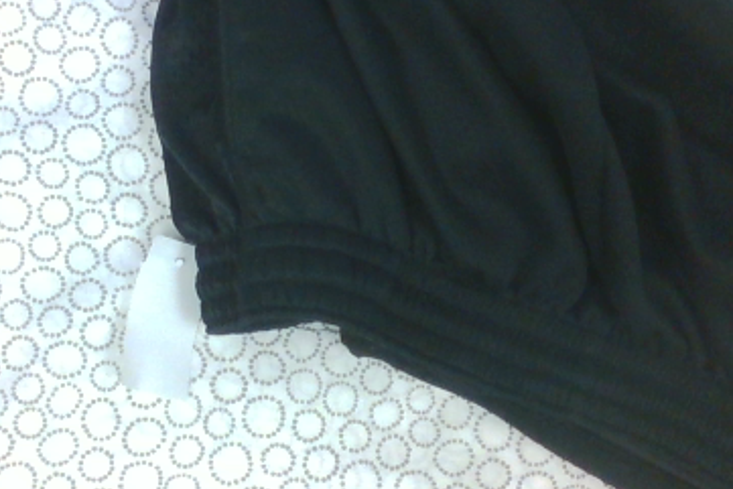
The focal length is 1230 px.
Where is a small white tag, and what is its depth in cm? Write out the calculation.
Location: (165, 313)
Endpoints: (152, 391), (175, 241)
Size in the image = sqrt((175 - 152)^2 + (391 - 241)^2) = 152 px
Real size: about 6.0 cm
Distance from the camera = focal length * real size / size in the image = 1230 * 6.0 / 152 = 48.6 cm
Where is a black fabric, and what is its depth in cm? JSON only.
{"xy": [480, 128], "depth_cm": 42.9}
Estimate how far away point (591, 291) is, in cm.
43.0
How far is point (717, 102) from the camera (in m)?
0.441
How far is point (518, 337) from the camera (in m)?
0.427
